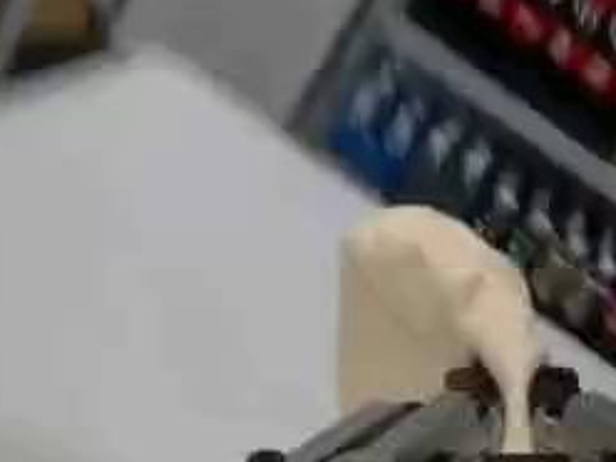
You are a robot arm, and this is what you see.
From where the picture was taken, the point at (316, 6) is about 6.6 ft away.
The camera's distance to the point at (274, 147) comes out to 2.1 ft.
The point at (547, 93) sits 4.3 ft from the camera.
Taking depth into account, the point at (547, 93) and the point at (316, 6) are 2.8 ft apart.
